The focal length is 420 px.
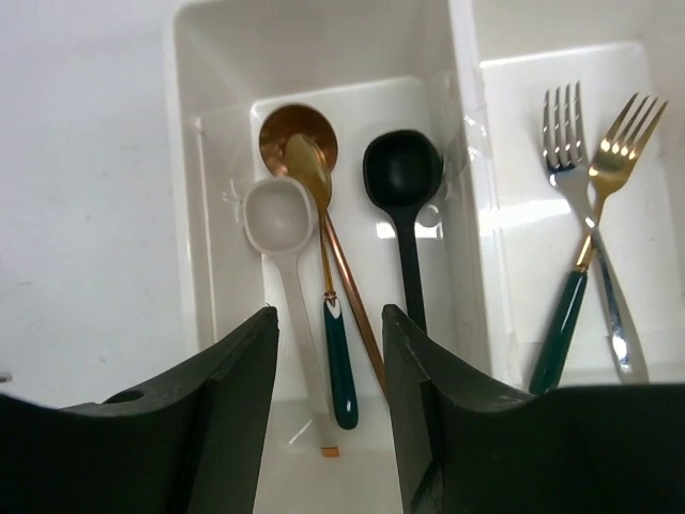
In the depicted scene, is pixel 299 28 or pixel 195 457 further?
pixel 299 28

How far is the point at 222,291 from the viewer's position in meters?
0.222

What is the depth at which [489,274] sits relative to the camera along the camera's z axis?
0.578ft

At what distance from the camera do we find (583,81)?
0.267m

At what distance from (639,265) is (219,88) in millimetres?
274

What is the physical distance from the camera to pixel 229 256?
23.5 centimetres

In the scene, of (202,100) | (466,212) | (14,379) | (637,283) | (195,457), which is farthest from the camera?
(14,379)

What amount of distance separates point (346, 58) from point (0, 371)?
325 millimetres

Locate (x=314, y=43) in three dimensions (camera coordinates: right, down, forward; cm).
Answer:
(-1.7, -12.2, 23.6)

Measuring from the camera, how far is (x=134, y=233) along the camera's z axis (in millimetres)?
298

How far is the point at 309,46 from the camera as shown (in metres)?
0.239

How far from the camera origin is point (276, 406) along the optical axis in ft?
0.912

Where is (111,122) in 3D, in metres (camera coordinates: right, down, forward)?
(-0.169, -0.100, 0.305)

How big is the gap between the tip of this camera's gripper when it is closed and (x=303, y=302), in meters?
0.129

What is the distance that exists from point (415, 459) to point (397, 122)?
24.1 centimetres

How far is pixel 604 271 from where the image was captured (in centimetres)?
25.4

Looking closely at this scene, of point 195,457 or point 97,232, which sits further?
point 97,232

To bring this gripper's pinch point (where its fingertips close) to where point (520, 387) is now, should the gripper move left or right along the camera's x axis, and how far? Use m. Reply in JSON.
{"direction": "right", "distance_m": 0.080}

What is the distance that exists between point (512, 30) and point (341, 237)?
160 mm

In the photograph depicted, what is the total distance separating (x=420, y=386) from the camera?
0.078m

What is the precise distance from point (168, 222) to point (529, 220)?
0.242 metres

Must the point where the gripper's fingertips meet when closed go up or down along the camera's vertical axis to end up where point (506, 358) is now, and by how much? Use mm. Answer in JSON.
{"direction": "down", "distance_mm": 21}

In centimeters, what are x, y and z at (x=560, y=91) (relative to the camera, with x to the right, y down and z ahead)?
(13.8, -10.8, 26.8)

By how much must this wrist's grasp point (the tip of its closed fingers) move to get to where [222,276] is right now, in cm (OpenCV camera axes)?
(-6.0, -1.0, 7.4)

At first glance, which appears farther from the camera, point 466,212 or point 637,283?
point 637,283

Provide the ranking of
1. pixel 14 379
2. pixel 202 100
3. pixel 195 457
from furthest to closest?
1. pixel 14 379
2. pixel 202 100
3. pixel 195 457

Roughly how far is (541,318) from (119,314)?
28.3 cm
